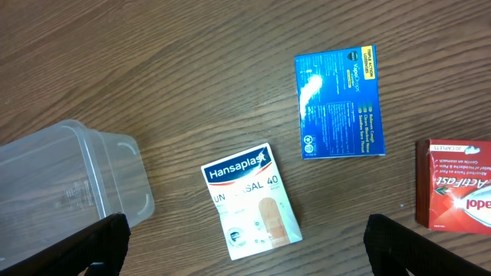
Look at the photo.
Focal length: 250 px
I'd like the distance from the camera to the red box at (453, 160).
(a) 116 mm
(b) 915 mm
(c) 231 mm
(d) 460 mm
c
What's the grasp width for the blue box at (341, 130)?
(a) 78 mm
(b) 157 mm
a
